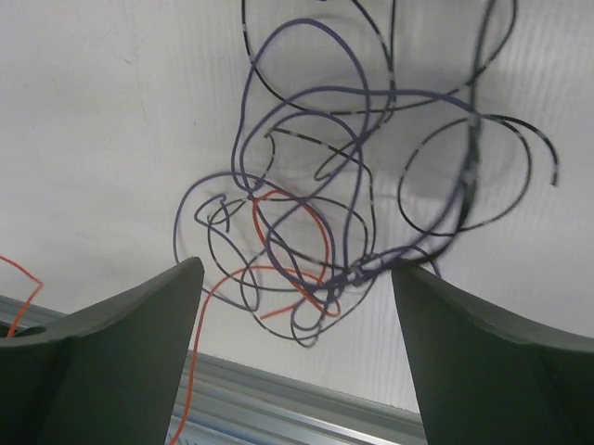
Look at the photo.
[request] Estimate depth: point (558, 188).
a. 10.6 inches
b. 3.6 inches
c. 6.2 inches
[reply] c.
[request] Is point (460, 162) set back farther from the camera than point (351, 322)?
a. No
b. Yes
[reply] a.
[request] Point (156, 191) is how far from the camera?
a. 6.1 inches
b. 9.3 inches
[reply] b.
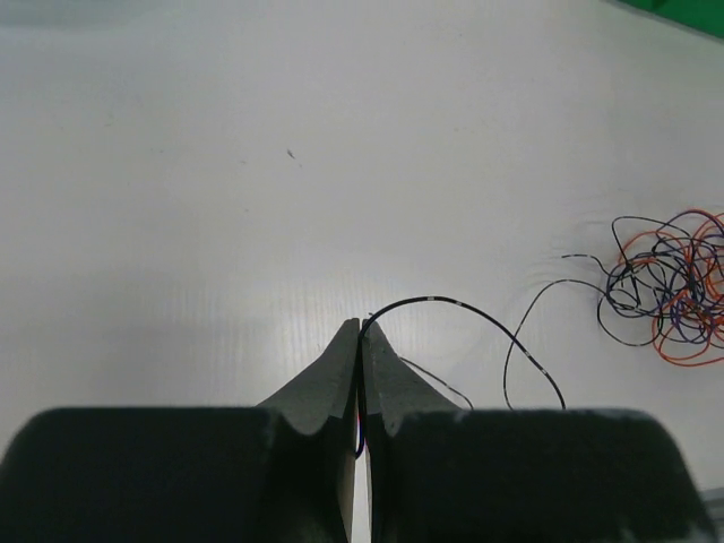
[request] Estimate depth: point (69, 61).
a. 11.0 inches
b. 16.4 inches
[reply] a.
[request] Is point (289, 146) set back farther from the camera than point (695, 346)?
a. Yes
b. No
[reply] b.
[request] Point (174, 118) is how far from the camera?
a. 23.4 inches
b. 11.5 inches
c. 5.7 inches
[reply] b.
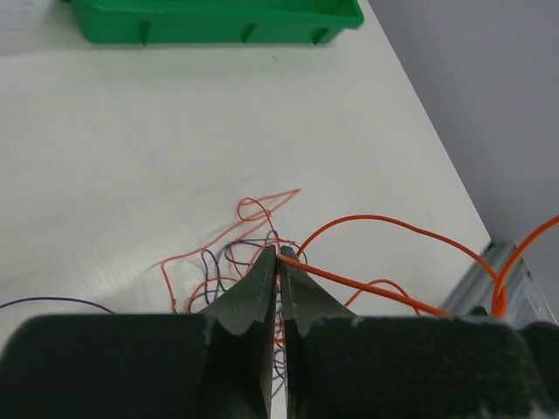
[request] Estimate depth: point (51, 274).
a. 4.0 inches
b. 6.4 inches
c. 10.2 inches
d. 2.5 inches
[reply] c.
[request] Is point (481, 310) set back farther from the camera than point (389, 29)?
a. Yes
b. No
[reply] b.
[request] Point (493, 181) is how far from the camera?
a. 40.1 inches
b. 25.2 inches
c. 15.9 inches
[reply] b.
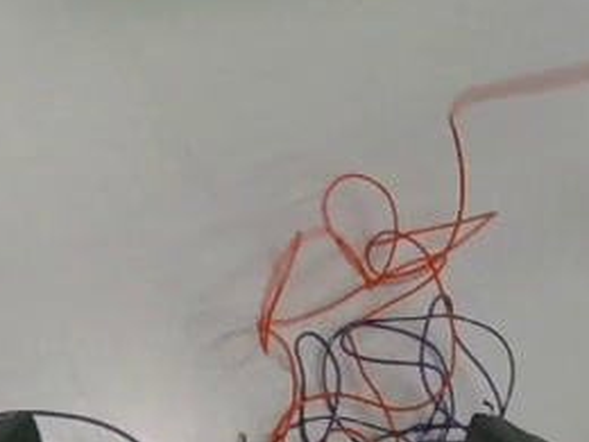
[request] Estimate depth: point (175, 193).
a. 16.3 inches
b. 27.4 inches
c. 9.6 inches
d. 5.7 inches
[reply] a.
[request] Point (293, 23) is how far from the camera?
a. 18.9 inches
b. 4.0 inches
c. 8.7 inches
[reply] a.
